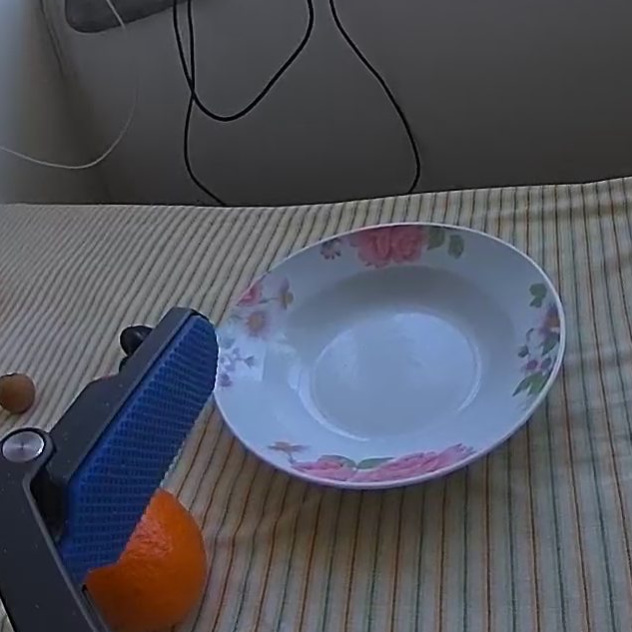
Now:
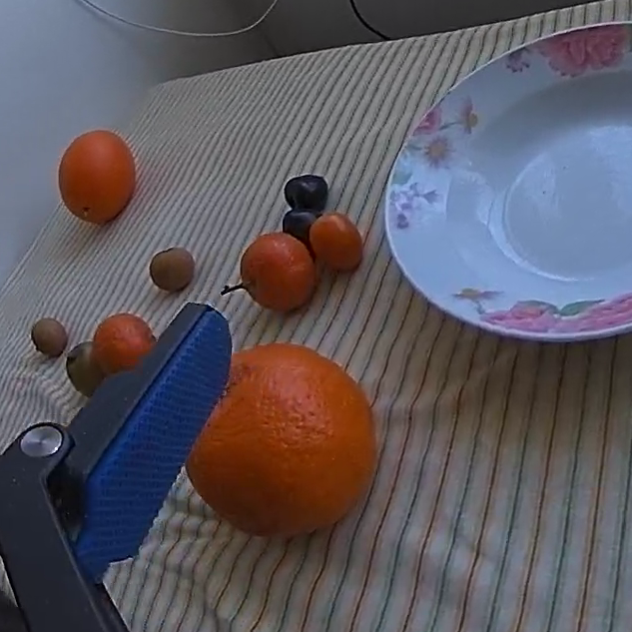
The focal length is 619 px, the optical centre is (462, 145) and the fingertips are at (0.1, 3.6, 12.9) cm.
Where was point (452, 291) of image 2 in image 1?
[268, 442]
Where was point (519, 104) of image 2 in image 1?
[329, 288]
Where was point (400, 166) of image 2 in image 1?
[224, 331]
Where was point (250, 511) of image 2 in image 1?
[105, 610]
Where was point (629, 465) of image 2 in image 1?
[418, 588]
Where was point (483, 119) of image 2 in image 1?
[297, 298]
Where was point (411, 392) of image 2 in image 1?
[233, 523]
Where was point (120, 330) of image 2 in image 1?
out of view
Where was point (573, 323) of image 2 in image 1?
[367, 475]
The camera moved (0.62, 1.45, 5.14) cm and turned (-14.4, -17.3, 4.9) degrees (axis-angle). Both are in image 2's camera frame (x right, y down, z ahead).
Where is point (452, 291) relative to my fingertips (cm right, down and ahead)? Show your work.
Match in image 1: (268, 442)
Lens distortion: too large to triangulate
Estimated depth ≈ 21.9 cm
Right of the camera = (x − centre x) × depth / focal length = (452 − 462) × 21.9 / 619 = -0.4 cm
Down from the camera = (y − centre y) × depth / focal length = (291 − 145) × 21.9 / 619 = 5.2 cm
From the fingertips = (right, down, depth) − fingertips = (-0.4, 5.2, 21.9) − (0.1, 3.6, 12.9) = (-0.5, 1.6, 9.0) cm
Between the fingers? no
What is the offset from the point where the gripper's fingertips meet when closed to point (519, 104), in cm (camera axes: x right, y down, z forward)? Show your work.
Match in image 1: (329, 288)
Lens distortion: too large to triangulate
Estimated depth ≈ 30.4 cm
Right of the camera = (x − centre x) × depth / focal length = (519 − 462) × 30.4 / 619 = 2.8 cm
Down from the camera = (y − centre y) × depth / focal length = (104 − 145) × 30.4 / 619 = -2.0 cm
From the fingertips = (right, down, depth) − fingertips = (2.8, -2.0, 30.4) − (0.1, 3.6, 12.9) = (2.7, -5.6, 17.5) cm
Between the fingers? no
